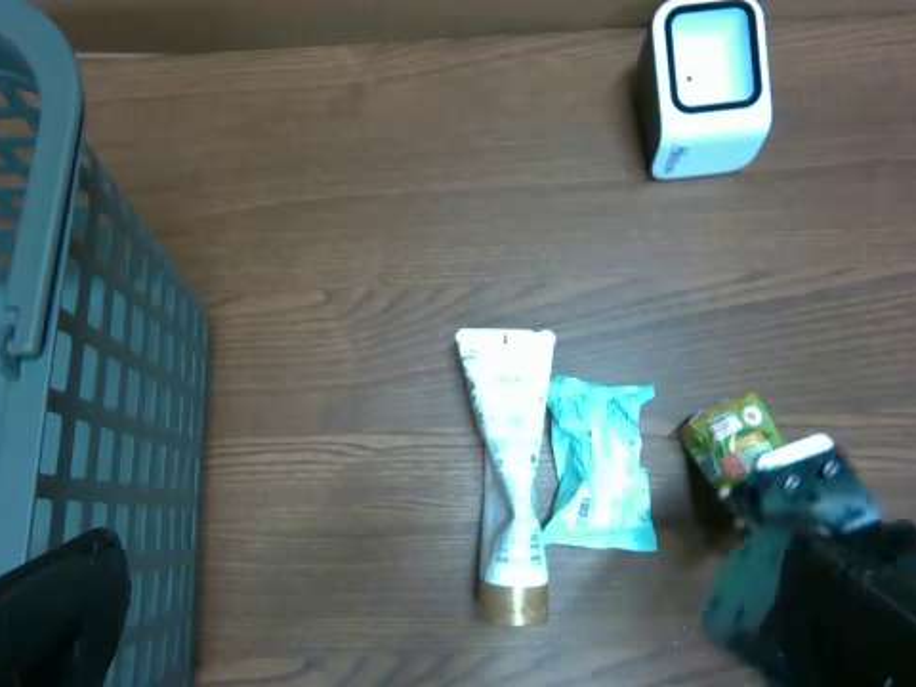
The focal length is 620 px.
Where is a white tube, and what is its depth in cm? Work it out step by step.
Position in the image: (504, 353)
Edge pixels: (498, 622), (505, 330)
Apparent size = sqrt((505 - 498)^2 + (622 - 330)^2) = 292 px
Physical size: about 20.8 cm
Depth = focal length * physical size / apparent size = 620 * 20.8 / 292 = 44.2 cm
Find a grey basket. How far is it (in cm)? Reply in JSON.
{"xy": [21, 342], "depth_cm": 22.7}
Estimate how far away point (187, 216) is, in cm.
55.3
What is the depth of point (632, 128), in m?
0.556
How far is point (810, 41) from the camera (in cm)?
57.2
